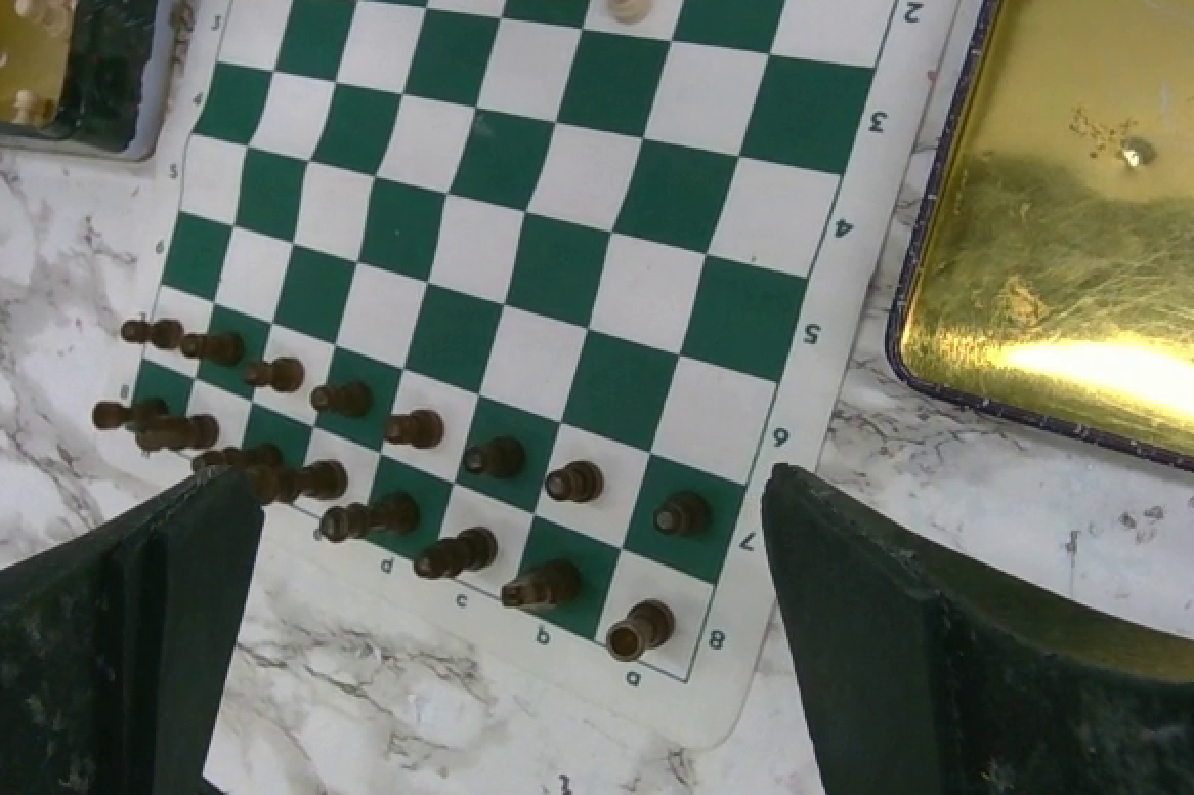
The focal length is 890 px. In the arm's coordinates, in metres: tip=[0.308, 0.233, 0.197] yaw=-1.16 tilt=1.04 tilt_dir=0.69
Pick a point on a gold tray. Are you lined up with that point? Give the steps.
Gold tray: at (1182, 183)
Spot straight below the gripper: (741, 475)
Error right in the picture ≈ 0.134 m
Error up in the picture ≈ 0.084 m
Picture right, in the arm's axes = (cos(yaw), sin(yaw)) = (cos(-1.16), sin(-1.16)) = (0.399, -0.917)
Picture up, in the arm's axes = (-sin(yaw), cos(yaw)) = (0.917, 0.399)
Move = error right × picture right + error up × picture up = 0.134 × (0.399, -0.917) + 0.084 × (0.917, 0.399) = (0.130, -0.089) m
New position = tip + move = (0.308, 0.233) + (0.130, -0.089) = (0.438, 0.144) m
Distance to move = √(0.130² + (-0.089)²) = 0.158 m
Lined up (within 0.02 m)? 0.158 ≥ 0.02, so no
